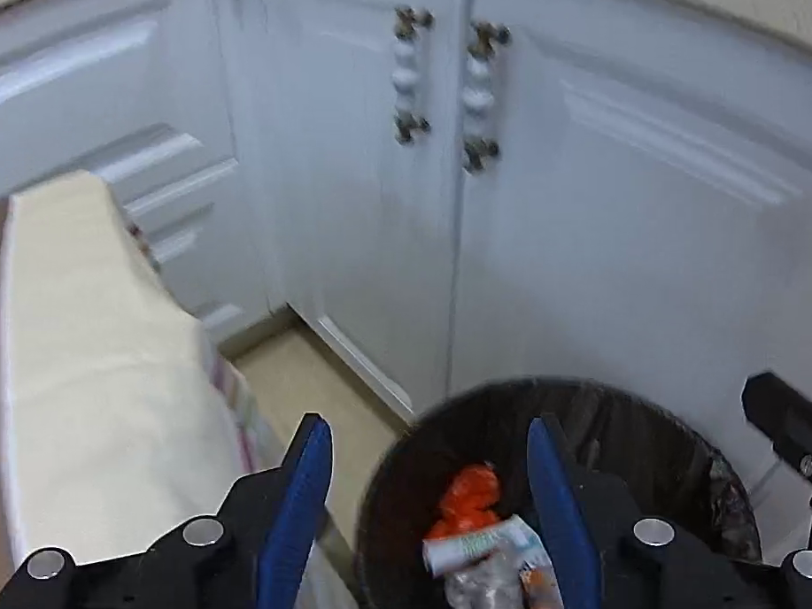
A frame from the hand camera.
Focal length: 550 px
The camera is 0.16 metres above the table.
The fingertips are 0.05 metres off the table.
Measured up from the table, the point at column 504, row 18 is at 0.08 metres.
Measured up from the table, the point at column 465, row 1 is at 0.09 metres.
